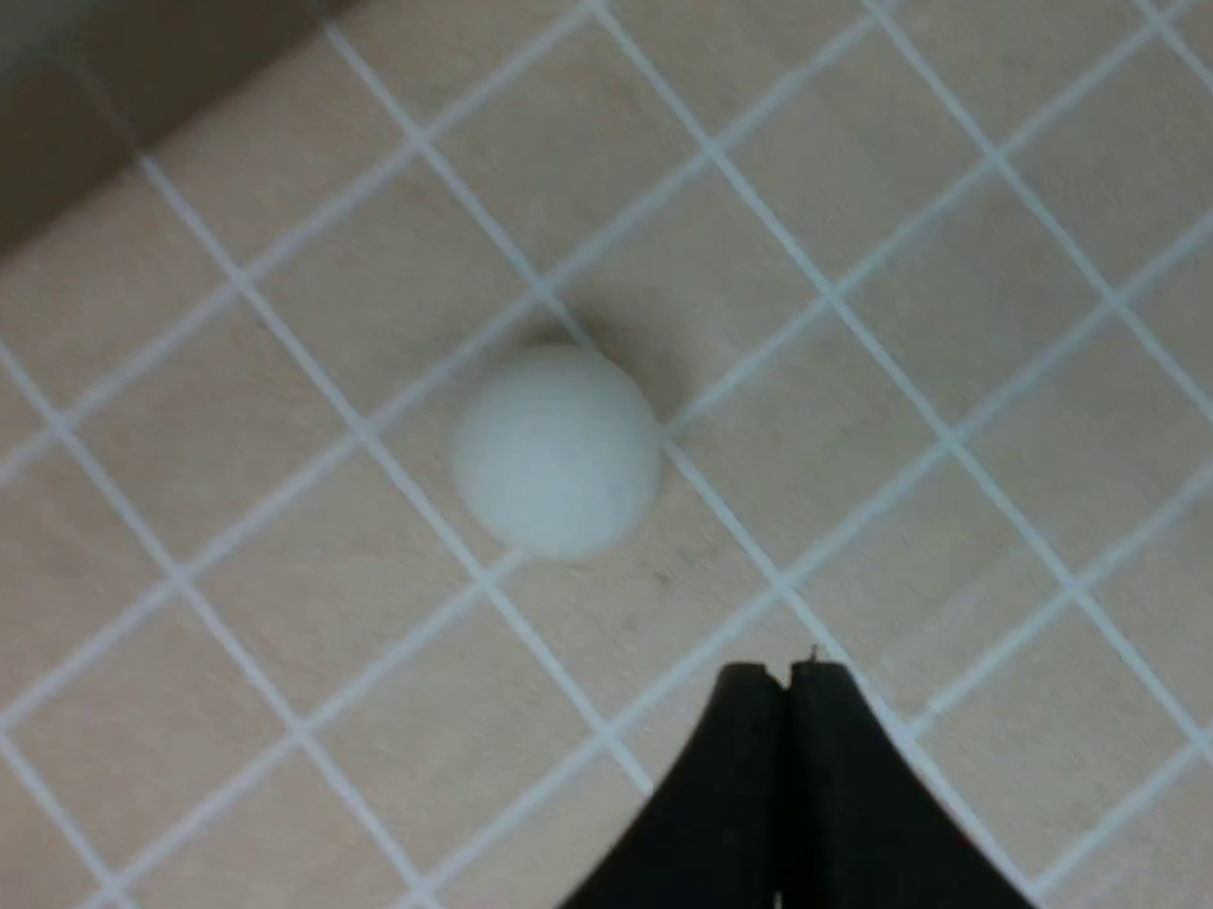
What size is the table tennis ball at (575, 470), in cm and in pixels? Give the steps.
Actual size ≈ 3.9 cm
Opposite edges: (483, 379), (636, 529)
Size in pixels = √((636 - 483)² + (529 - 379)²) = 214 px
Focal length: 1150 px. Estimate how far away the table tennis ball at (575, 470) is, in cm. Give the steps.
Distance from the camera = focal length × actual size / size in pixels = 1150 × 3.9 / 214 = 21.0 cm
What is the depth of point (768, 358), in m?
0.245
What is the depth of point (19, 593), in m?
0.233
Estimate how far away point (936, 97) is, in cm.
25.1
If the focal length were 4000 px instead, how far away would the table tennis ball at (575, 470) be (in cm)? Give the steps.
Distance from the camera = focal length × actual size / size in pixels = 4000 × 3.9 / 214 = 72.9 cm
